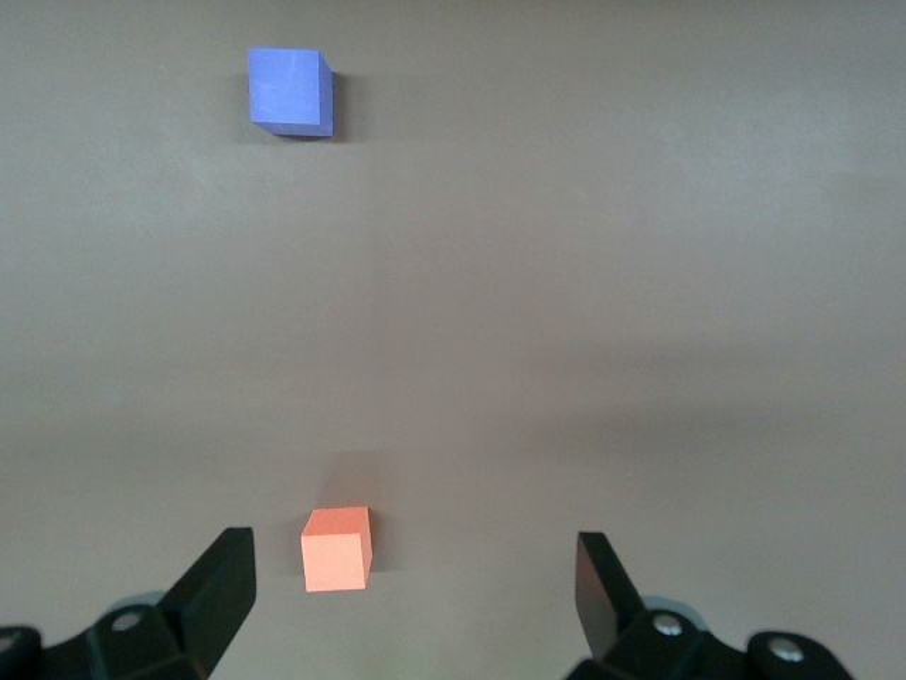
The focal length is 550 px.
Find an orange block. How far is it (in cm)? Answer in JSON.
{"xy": [336, 550], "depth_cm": 55.2}
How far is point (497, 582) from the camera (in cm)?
63.2
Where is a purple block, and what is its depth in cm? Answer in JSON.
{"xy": [289, 91], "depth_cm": 46.5}
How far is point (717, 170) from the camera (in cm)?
55.0
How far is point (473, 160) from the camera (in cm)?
53.9
